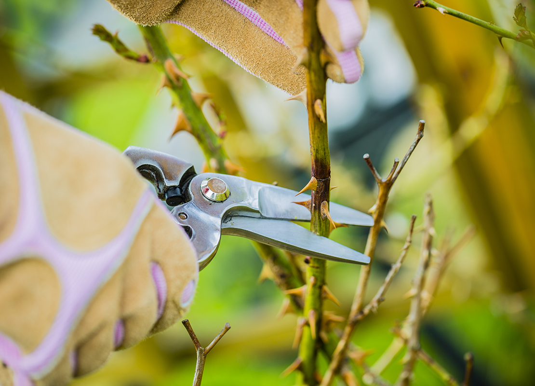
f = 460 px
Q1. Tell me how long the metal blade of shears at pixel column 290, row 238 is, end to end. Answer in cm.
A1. 5.8 cm end to end.

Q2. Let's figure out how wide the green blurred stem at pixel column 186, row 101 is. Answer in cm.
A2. Best guess: 0.9 cm.

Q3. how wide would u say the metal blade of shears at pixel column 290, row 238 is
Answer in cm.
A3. 1.0 cm or so.

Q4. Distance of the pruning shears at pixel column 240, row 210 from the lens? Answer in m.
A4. Approximately 0.187 m.

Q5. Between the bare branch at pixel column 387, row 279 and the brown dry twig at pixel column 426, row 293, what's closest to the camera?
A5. The bare branch, by the look of it.

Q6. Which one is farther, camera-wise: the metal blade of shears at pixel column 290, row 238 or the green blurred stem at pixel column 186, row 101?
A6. My answer is the green blurred stem.

